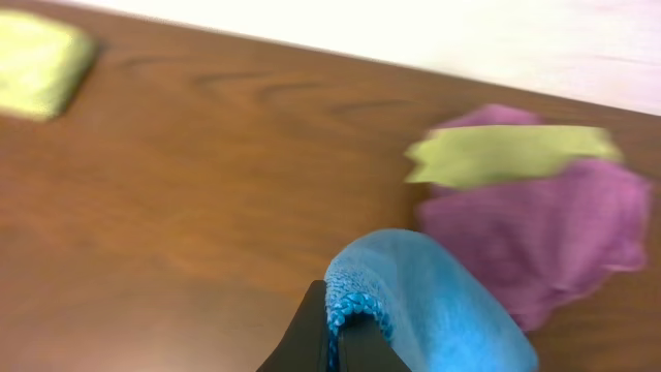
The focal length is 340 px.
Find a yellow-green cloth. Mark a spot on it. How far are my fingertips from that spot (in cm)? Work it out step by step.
Where the fingertips would meet: at (326, 307), depth ≈ 9.5 cm
Yellow-green cloth: at (469, 156), depth ≈ 37.9 cm
Ahead = object depth - fingertip depth = 37.9 - 9.5 = 28.4 cm
Right of the fingertips ≈ 16.1 cm
Down from the fingertips ≈ -6.7 cm
Distance = √(ahead² + right² + down²) = √(28.4² + 16.1² + (-6.7)²) = 33.3 cm
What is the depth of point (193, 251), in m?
0.369
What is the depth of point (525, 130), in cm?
37.3
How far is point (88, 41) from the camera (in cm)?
46.8
